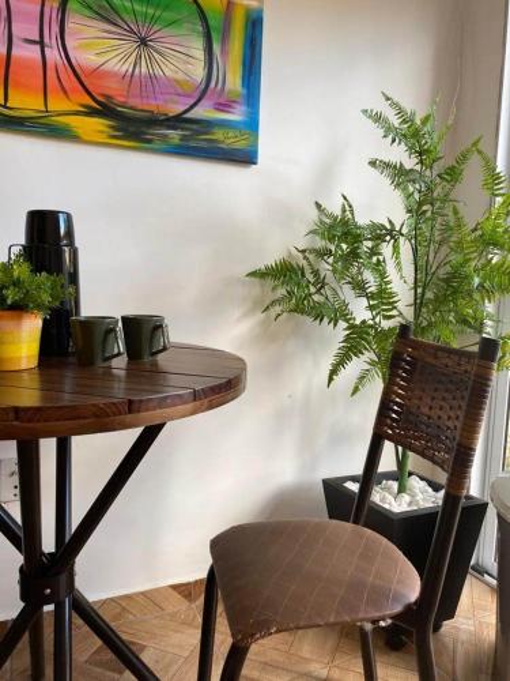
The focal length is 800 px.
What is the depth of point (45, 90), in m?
2.024
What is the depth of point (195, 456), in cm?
237.3
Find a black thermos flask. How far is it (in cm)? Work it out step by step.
Position in the image: (55, 260)
Opposite edges: (48, 210), (61, 356)
Apparent size = √((61 − 48)² + (356 − 210)²) = 147 px
Real size ≈ 30.8 cm
Distance from the camera = focal length × real size ÷ apparent size = 800 × 30.8 ÷ 147 = 167.6 cm
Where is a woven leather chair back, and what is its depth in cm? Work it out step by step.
Position in the image: (437, 403)
Opposite edges: (433, 343), (448, 491)
Apparent size = √((448 − 433)² + (491 − 343)²) = 149 px
Real size ≈ 31.2 cm
Distance from the camera = focal length × real size ÷ apparent size = 800 × 31.2 ÷ 149 = 167.5 cm
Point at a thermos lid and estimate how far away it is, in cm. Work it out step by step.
Position in the image: (49, 228)
Opposite edges: (25, 225), (74, 230)
Apparent size = √((74 − 25)² + (230 − 225)²) = 49 px
Real size ≈ 10.5 cm
Distance from the camera = focal length × real size ÷ apparent size = 800 × 10.5 ÷ 49 = 171.4 cm
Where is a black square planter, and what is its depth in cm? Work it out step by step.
Position in the image: (416, 533)
Opposite edges: (327, 478), (469, 565)
Apparent size = √((469 − 327)² + (565 − 478)²) = 167 px
Real size ≈ 45.7 cm
Distance from the camera = focal length × real size ÷ apparent size = 800 × 45.7 ÷ 167 = 218.9 cm
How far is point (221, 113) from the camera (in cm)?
225.0
